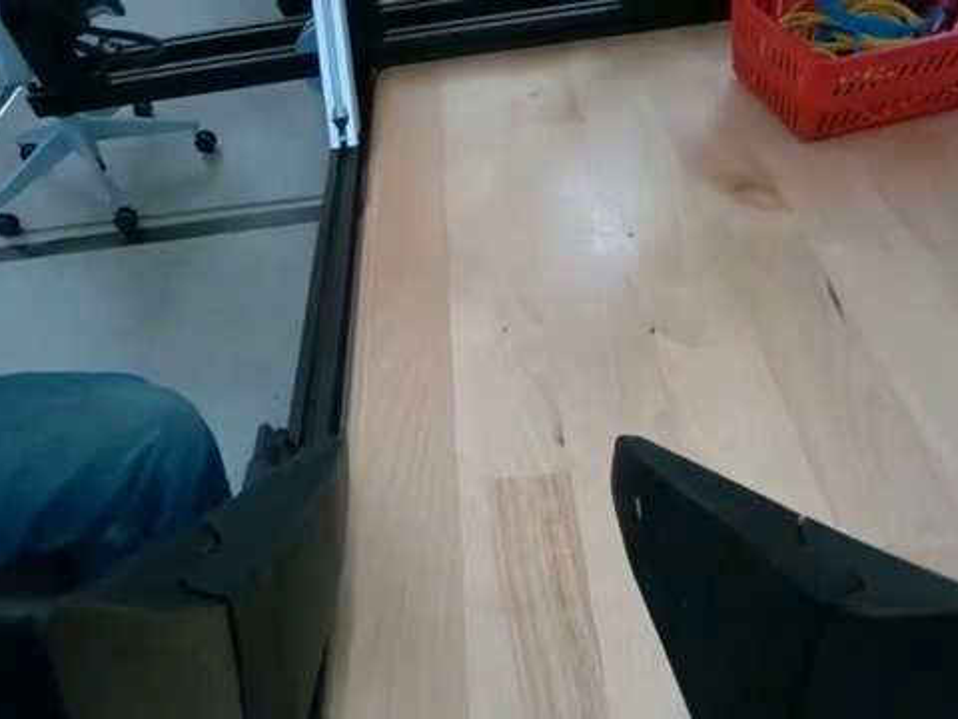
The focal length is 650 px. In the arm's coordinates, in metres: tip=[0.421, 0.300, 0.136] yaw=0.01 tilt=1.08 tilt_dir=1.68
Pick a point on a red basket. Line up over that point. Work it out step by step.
Red basket: pixel (833, 96)
Spot straight below the gripper: (535, 689)
Error right in the picture: about 0.194 m
Error up in the picture: about 0.281 m
Picture right, in the arm's axes = (cos(yaw), sin(yaw)) = (cos(0.01), sin(0.01)) = (1.000, 0.010)
Picture up, in the arm's axes = (-sin(yaw), cos(yaw)) = (-0.010, 1.000)
Move = error right * picture right + error up * picture up = 0.194 * (1.000, 0.010) + 0.281 * (-0.010, 1.000) = (0.191, 0.283) m
New position = tip + move = (0.421, 0.300) + (0.191, 0.283) = (0.612, 0.583) m
Distance to move = sqrt(0.191^2 + 0.283^2) = 0.341 m
Already lined up (within 0.02 m)? 0.341 >= 0.02, so no
